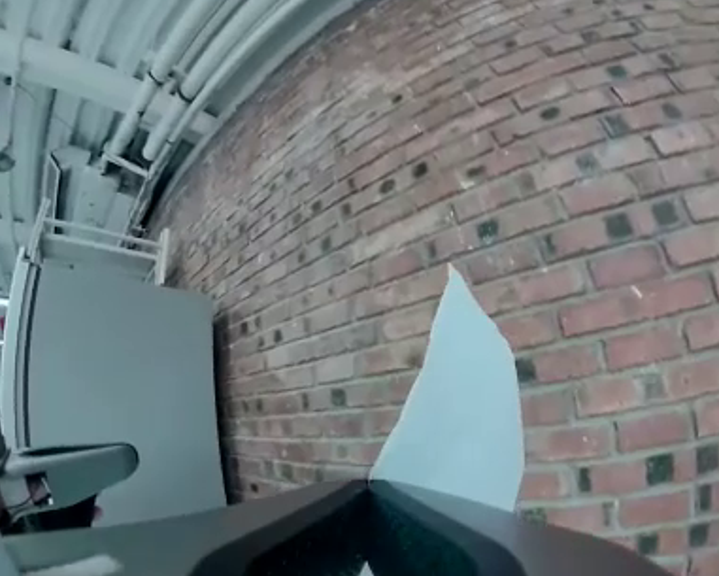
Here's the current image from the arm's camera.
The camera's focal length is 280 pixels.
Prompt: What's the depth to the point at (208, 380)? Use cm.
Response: 73.7 centimeters.

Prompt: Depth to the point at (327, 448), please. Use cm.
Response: 54.5 centimeters.

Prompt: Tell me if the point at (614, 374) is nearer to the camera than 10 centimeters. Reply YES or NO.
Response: NO.

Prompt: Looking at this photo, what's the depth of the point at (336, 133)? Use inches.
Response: 29.4 inches.

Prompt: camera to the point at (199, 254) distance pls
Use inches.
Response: 45.6 inches.

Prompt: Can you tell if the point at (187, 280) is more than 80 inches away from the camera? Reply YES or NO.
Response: NO.

